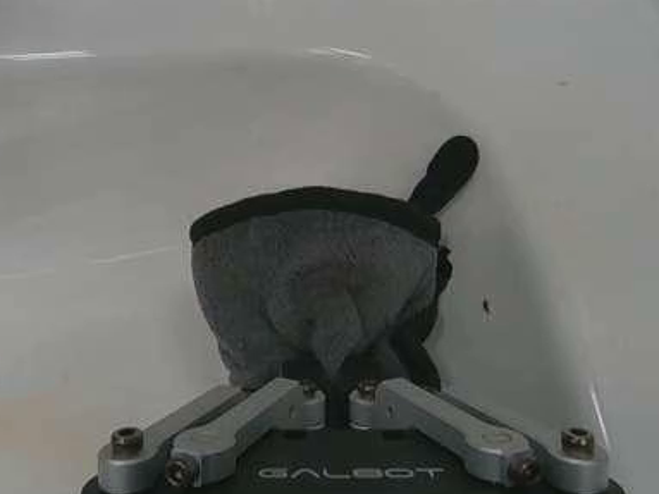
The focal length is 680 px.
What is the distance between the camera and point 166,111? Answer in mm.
284
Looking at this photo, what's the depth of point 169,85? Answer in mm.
278
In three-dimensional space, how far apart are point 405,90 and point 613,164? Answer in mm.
84
